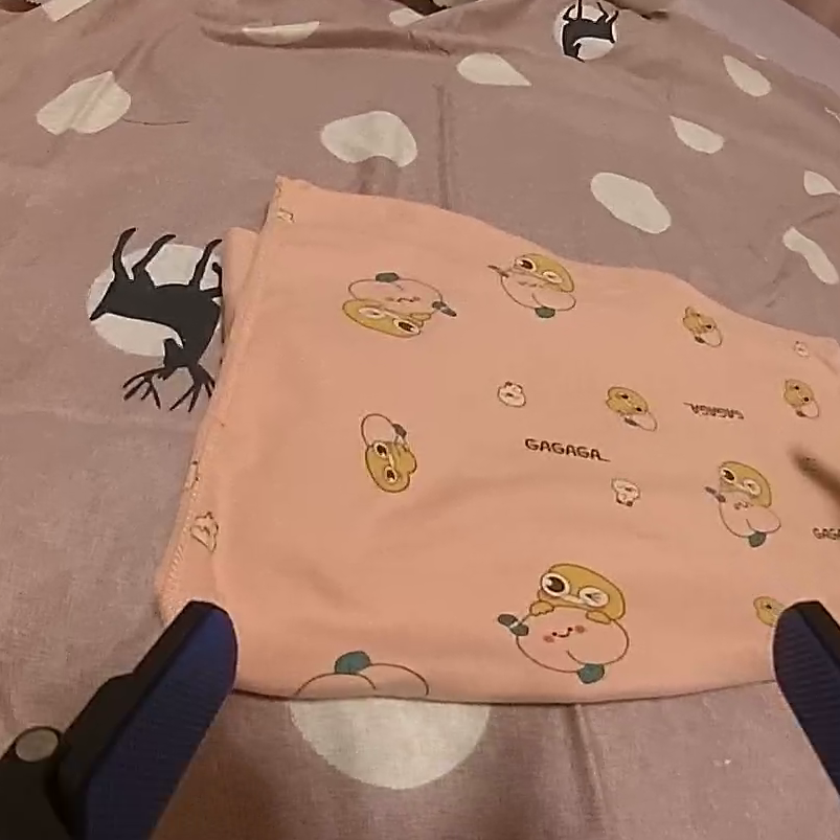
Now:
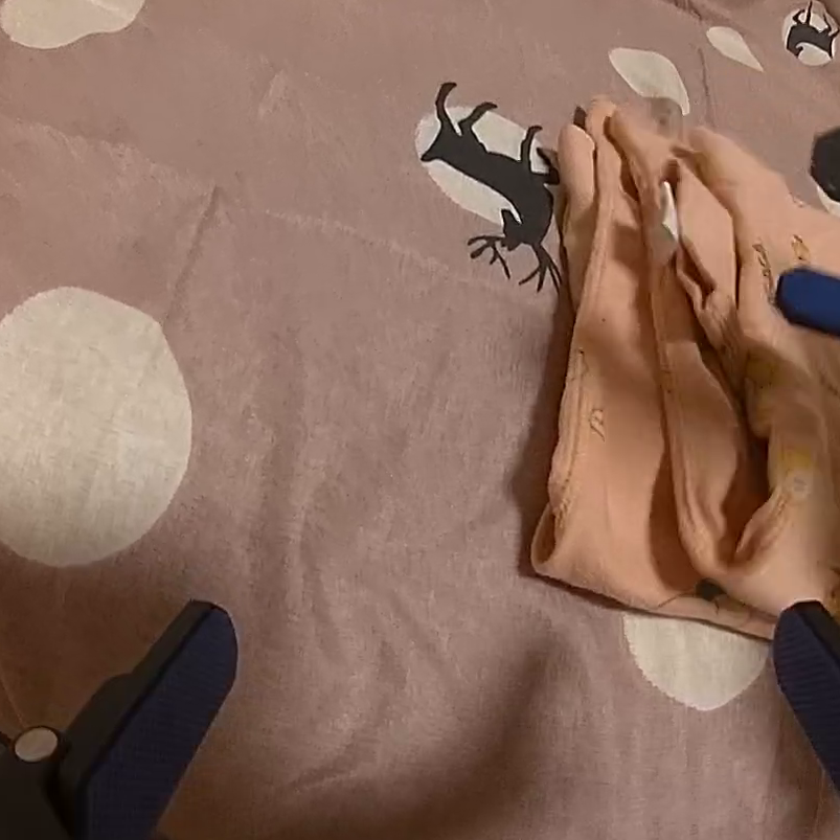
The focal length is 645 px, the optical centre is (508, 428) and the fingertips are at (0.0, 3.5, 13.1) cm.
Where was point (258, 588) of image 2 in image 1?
out of view
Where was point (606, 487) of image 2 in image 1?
[220, 589]
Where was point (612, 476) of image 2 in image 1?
[227, 576]
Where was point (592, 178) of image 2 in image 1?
[243, 279]
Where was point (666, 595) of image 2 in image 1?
[305, 679]
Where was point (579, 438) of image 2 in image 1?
[178, 550]
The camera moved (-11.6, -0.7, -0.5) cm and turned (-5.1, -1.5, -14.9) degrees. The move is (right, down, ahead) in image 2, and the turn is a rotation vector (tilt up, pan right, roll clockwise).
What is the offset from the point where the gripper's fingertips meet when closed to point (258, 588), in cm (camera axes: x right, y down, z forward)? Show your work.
Same point in image 1: out of view, so can't triangulate
Depth: about 14.4 cm
Right of the camera: about -6.0 cm
Down from the camera: about 3.9 cm
From the fingertips = (right, down, depth) - fingertips = (-6.0, 3.9, 14.4) - (0.0, 3.5, 13.1) = (-6.0, 0.4, 1.3) cm
Between the fingers? no
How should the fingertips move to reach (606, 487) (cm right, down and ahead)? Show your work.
Same point in image 1: (220, 589)
Lens distortion: too large to triangulate
Depth: about 18.5 cm
Right of the camera = (x - centre x) * depth / focal length = (606 - 508) * 18.5 / 645 = 2.8 cm
Down from the camera = (y - centre y) * depth / focal length = (487 - 428) * 18.5 / 645 = 1.7 cm
From the fingertips = (right, down, depth) - fingertips = (2.8, 1.7, 18.5) - (0.0, 3.5, 13.1) = (2.8, -1.8, 5.4) cm
Between the fingers? no
